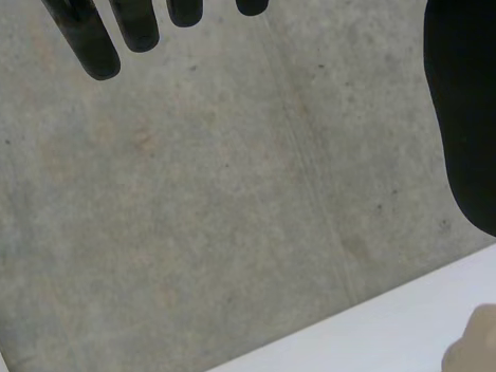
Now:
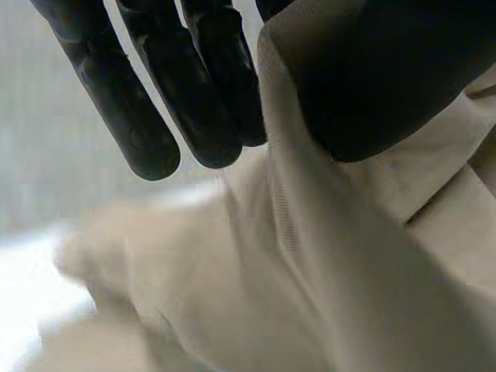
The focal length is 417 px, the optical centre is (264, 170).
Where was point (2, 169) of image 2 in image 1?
[92, 343]
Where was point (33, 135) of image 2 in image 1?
[121, 306]
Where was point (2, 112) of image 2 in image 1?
[93, 288]
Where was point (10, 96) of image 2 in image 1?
[100, 272]
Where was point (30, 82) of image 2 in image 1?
[118, 257]
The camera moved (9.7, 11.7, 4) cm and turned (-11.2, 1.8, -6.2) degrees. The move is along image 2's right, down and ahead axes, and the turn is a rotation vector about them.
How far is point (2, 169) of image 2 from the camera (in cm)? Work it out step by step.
Match in image 1: (92, 343)
Lens distortion: small
Without the rotation = (92, 343) rotated by (11.2, -1.8, 6.2) degrees = (74, 236)
Shift in x = 74 − 2 = 72 px
Pixels from centre = 74 − 264 = -190 px
Depth = (focal length × move right − pixels from centre × move ahead) / shift = (417 × 9.7 − (-190) × 4) / 72 = (4044.9 − (-760)) / 72 = 4804.9 / 72 = 66.7 cm
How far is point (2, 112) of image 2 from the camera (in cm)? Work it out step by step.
Match in image 1: (93, 288)
Lens distortion: small
Without the rotation = (93, 288) rotated by (11.2, -1.8, 6.2) degrees = (76, 185)
Shift in x = 76 − 2 = 74 px
Pixels from centre = 76 − 264 = -188 px
Depth = (focal length × move right − pixels from centre × move ahead) / shift = (417 × 9.7 − (-188) × 4) / 74 = (4044.9 − (-752)) / 74 = 4796.9 / 74 = 64.8 cm
